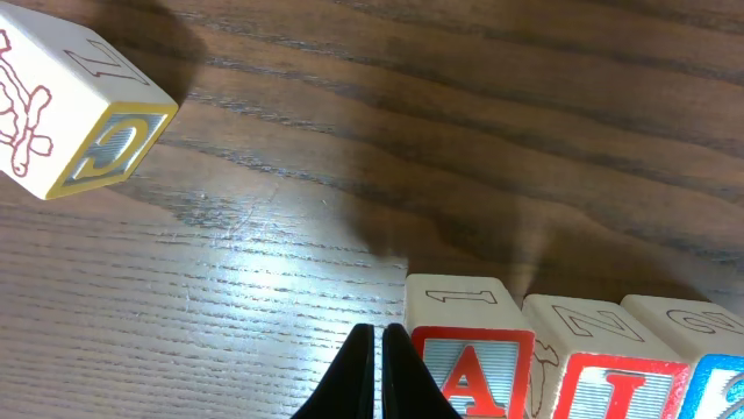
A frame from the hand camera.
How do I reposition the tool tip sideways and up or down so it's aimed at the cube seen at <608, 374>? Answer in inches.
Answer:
2.2in right, then 0.1in down.
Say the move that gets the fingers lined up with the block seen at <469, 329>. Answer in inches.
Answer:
0.9in right, then 0.3in up.
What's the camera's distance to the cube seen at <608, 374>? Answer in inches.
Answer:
3.5in.
